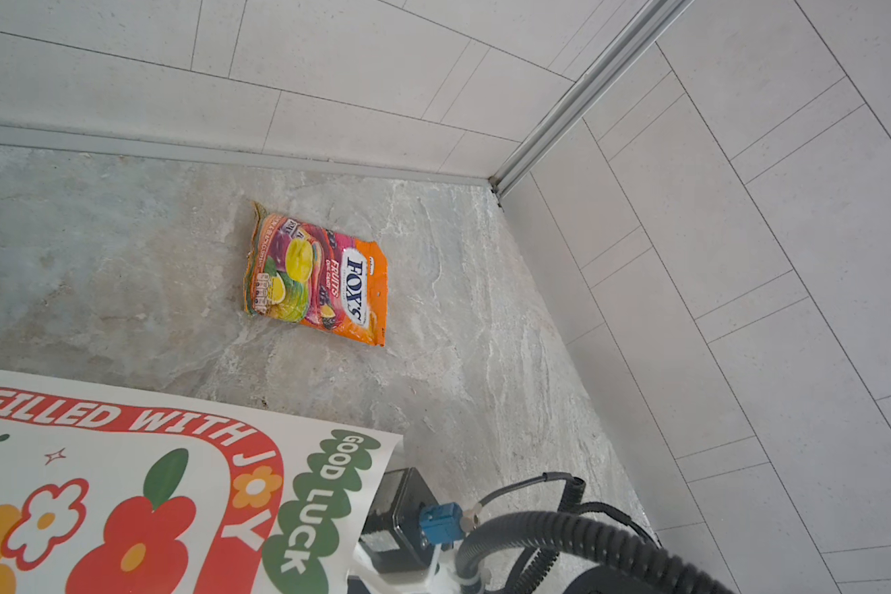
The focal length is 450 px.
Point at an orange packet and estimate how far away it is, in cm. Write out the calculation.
Position in the image: (315, 274)
Opposite edges: (250, 257), (387, 295)
Span in pixels = sqrt((387 - 250)^2 + (295 - 257)^2) = 142 px
True span: about 15.9 cm
Depth = focal length * true span / span in pixels = 450 * 15.9 / 142 = 50.4 cm
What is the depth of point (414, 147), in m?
0.70
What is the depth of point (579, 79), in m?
0.71
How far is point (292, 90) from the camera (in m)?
0.52
